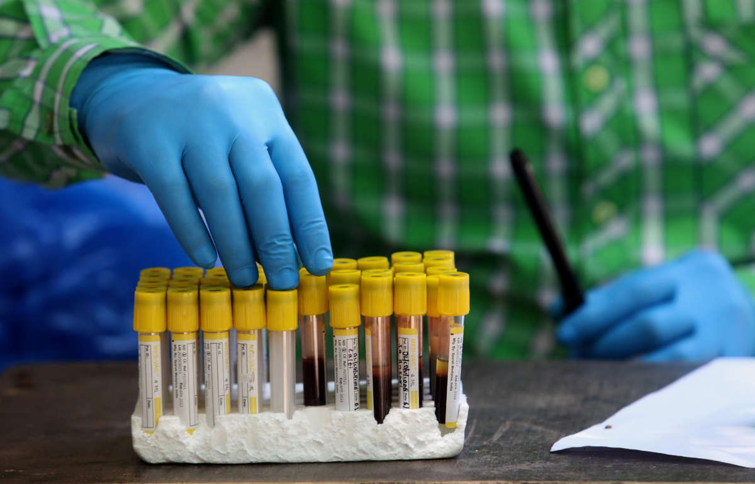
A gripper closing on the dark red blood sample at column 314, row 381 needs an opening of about 1.1 cm.
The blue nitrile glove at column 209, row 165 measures 8.7 cm across.
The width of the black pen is 1.1 cm.
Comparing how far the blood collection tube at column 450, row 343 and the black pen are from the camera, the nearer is the blood collection tube.
